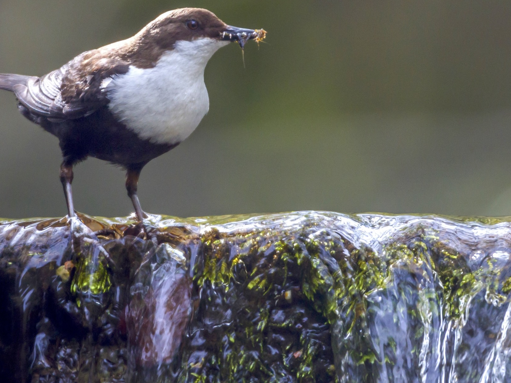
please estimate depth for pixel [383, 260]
51.7 cm.
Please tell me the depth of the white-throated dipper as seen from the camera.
58.6 cm.
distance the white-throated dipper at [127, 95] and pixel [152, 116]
1.9 cm.
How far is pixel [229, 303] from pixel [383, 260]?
7.7 cm.
